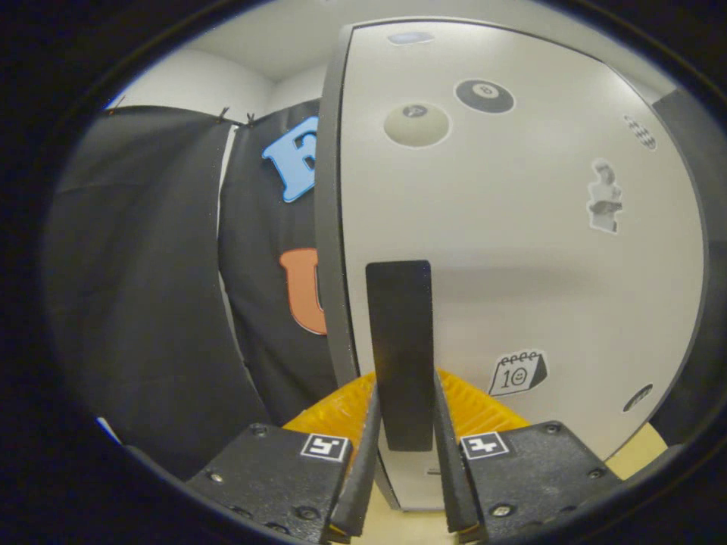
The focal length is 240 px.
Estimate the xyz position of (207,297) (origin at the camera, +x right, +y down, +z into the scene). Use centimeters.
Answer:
(-68.4, 12.0, 89.3)

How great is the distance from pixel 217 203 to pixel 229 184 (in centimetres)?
12.3

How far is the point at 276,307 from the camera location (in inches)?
37.85

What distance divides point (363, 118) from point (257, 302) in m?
0.986

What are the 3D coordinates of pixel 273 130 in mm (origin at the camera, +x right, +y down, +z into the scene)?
(-490, -807, 956)

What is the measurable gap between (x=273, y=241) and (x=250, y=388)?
81.7 centimetres

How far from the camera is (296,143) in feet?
2.951

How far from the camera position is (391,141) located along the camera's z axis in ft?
0.478

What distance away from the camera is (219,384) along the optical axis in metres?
0.828

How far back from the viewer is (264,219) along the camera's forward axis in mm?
973

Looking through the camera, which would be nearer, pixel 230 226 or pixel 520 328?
pixel 520 328

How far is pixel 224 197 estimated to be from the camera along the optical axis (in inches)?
38.90

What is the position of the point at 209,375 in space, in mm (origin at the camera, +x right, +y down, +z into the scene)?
(-687, 490, 794)

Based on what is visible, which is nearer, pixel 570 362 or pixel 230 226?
pixel 570 362

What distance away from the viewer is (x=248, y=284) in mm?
981

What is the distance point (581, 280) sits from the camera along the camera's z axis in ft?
0.376

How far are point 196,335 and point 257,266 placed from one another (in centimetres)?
44.0

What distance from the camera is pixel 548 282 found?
0.122m

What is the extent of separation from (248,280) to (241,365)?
47.2 cm
